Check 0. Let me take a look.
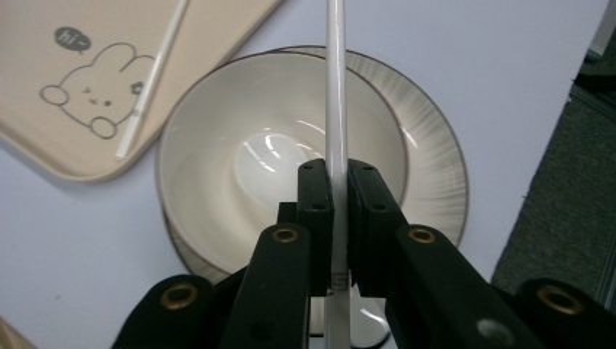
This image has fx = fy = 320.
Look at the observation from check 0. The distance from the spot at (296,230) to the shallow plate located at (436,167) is 6.2 inches.
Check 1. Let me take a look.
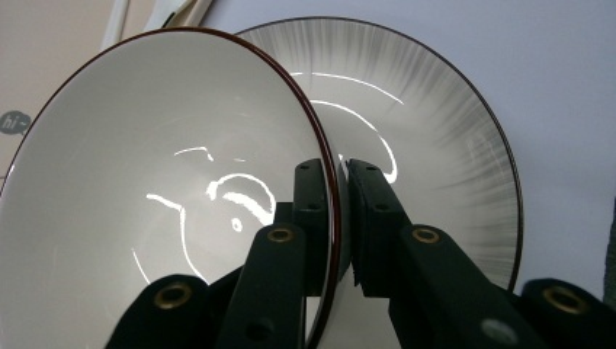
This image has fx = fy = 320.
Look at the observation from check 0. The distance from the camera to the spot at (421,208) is 8.0 inches.
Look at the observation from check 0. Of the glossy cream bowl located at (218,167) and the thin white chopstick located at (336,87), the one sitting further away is the glossy cream bowl.
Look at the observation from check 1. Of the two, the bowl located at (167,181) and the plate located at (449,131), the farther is the bowl.
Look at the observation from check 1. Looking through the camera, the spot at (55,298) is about 5.7 inches away.
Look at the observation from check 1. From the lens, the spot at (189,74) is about 5.1 inches away.
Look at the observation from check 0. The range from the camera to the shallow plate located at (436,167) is 8.1 inches.
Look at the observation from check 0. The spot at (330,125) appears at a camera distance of 4.4 inches.
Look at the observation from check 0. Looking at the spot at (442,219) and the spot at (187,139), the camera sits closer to the spot at (187,139).
